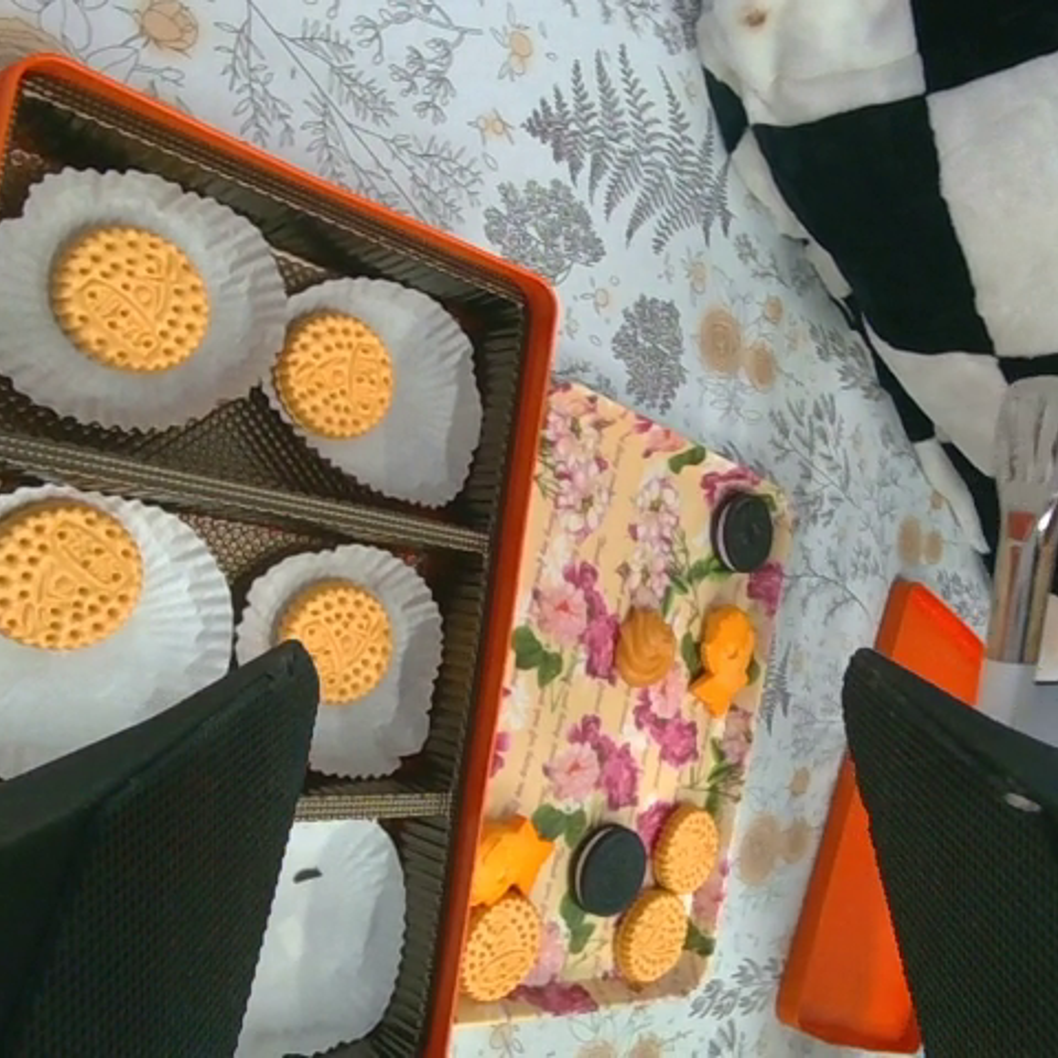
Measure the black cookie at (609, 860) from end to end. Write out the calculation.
True size ≈ 4.7 cm
Endpoints: (609, 825), (609, 915)
Apparent size = 915 − 825 = 90 px
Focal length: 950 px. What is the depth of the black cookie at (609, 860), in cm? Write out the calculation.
Distance from the camera = focal length × true size ÷ apparent size = 950 × 4.7 ÷ 90 = 49.6 cm
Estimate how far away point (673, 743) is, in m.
0.525
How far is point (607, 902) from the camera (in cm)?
47.9
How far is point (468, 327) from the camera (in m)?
0.403
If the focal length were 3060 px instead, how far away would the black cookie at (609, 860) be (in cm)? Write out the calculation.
Distance from the camera = focal length × true size ÷ apparent size = 3060 × 4.7 ÷ 90 = 159.8 cm
